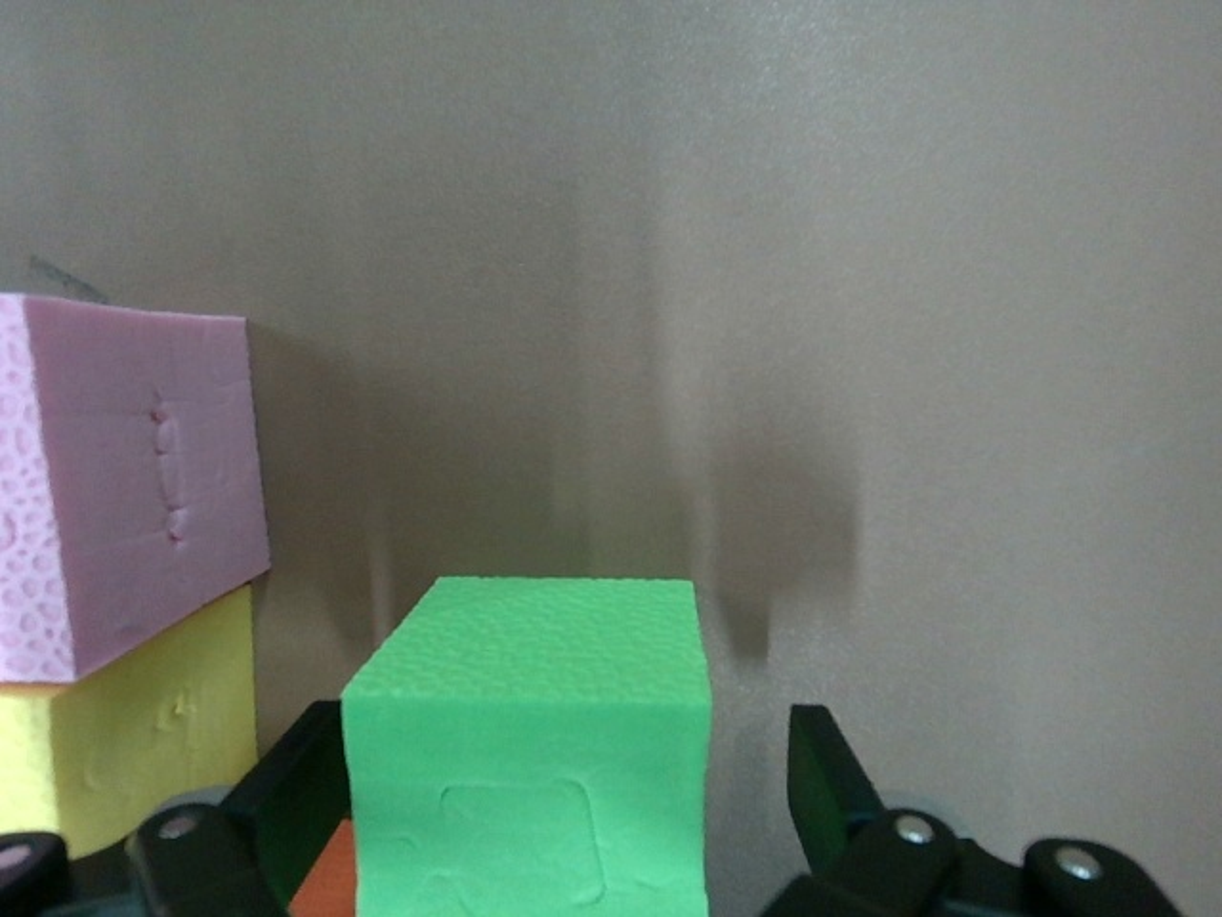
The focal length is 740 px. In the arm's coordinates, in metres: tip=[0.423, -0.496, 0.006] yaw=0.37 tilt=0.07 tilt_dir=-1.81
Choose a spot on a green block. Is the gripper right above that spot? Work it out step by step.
Green block: at (527, 753)
Going straight down, the gripper lands at: (570, 746)
Error right in the picture ≈ -0.002 m
Error up in the picture ≈ 0.023 m
Picture right, in the arm's axes = (cos(yaw), sin(yaw)) = (cos(0.37), sin(0.37)) = (0.932, 0.362)
Picture up, in the arm's axes = (-sin(yaw), cos(yaw)) = (-0.362, 0.932)
Move = error right * picture right + error up * picture up = -0.002 * (0.932, 0.362) + 0.023 * (-0.362, 0.932) = (-0.010, 0.021) m
Goal = tip + move = (0.423, -0.496) + (-0.010, 0.021) = (0.413, -0.475) m
Distance to move = sqrt((-0.010)^2 + 0.021^2) = 0.023 m
Lined up (within 0.02 m)? 0.023 >= 0.02, so no
